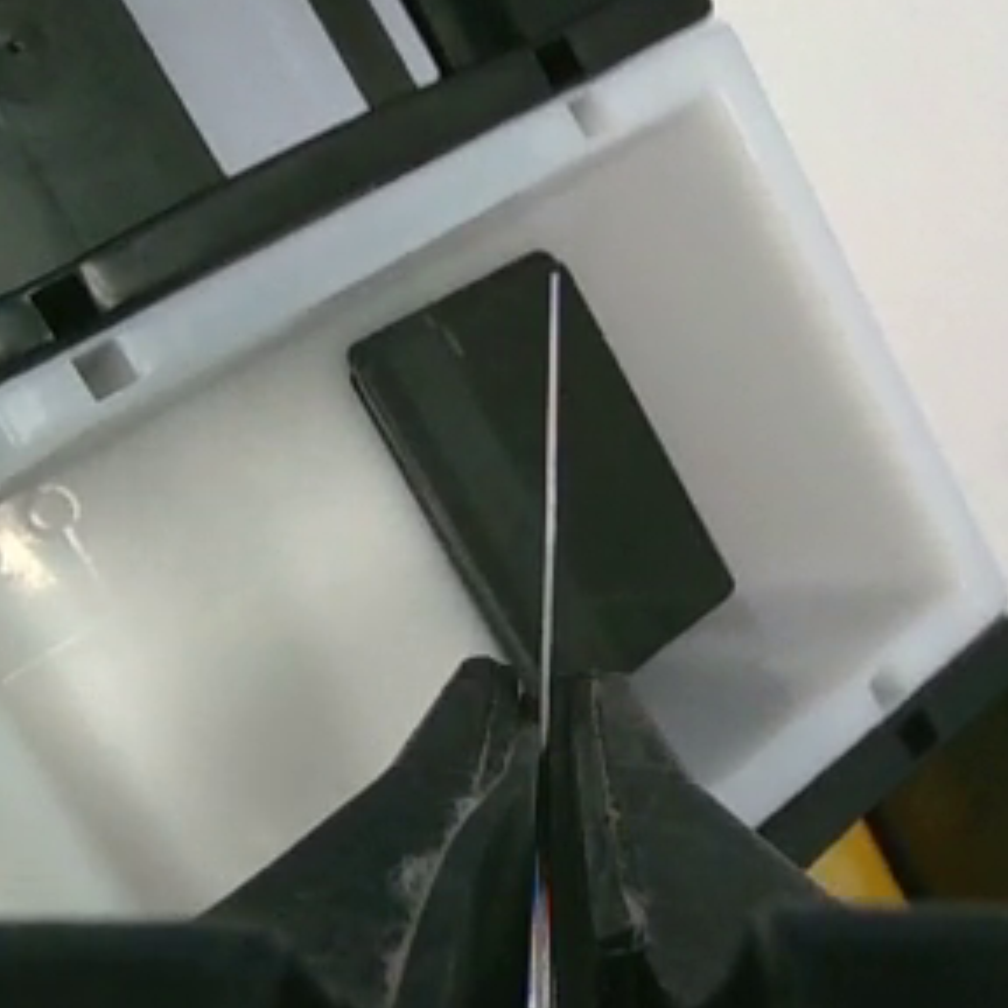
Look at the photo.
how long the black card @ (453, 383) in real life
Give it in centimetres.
I make the black card @ (453, 383) about 8.7 cm.
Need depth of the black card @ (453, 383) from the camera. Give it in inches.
That's 11.2 in.
